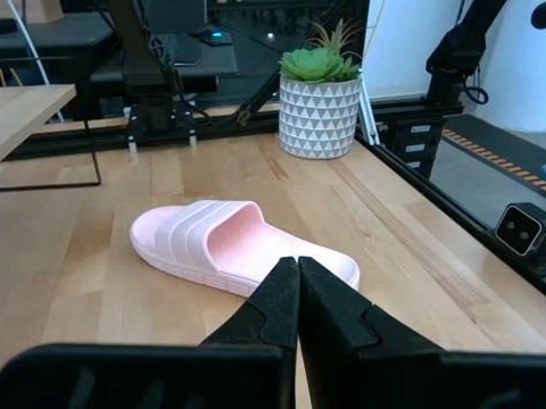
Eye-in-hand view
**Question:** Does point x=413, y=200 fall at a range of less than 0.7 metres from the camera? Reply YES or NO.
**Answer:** YES

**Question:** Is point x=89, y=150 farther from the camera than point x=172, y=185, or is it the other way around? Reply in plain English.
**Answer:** Point x=89, y=150.

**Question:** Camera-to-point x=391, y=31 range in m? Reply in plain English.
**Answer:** Around 2.871 metres.

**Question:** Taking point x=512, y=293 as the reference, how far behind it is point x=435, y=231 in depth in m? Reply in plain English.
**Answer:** Something like 0.088 metres.

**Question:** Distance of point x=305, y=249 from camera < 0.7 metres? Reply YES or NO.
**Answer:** YES

